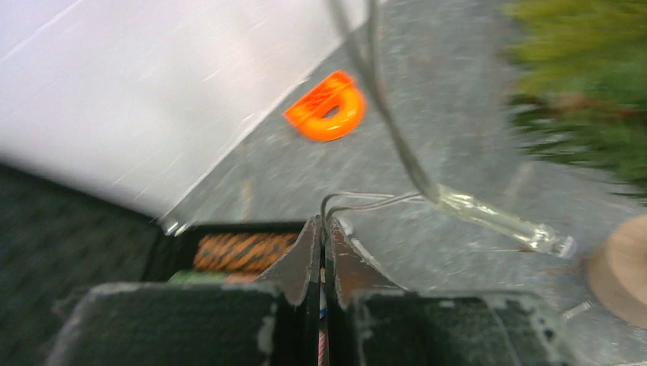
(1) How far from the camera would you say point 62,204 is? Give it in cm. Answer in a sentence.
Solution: The z-distance from the camera to point 62,204 is 31.7 cm.
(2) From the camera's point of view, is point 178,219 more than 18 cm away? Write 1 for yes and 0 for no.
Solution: 1
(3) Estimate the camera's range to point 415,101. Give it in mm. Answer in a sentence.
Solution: The range from the camera to point 415,101 is 420 mm.
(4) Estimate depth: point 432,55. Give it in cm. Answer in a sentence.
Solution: Looking through the camera, point 432,55 is about 45.0 cm away.
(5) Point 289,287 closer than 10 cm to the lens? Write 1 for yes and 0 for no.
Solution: 1
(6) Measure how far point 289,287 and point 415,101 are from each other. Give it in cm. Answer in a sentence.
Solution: The straight-line distance between point 289,287 and point 415,101 is 38.6 cm.
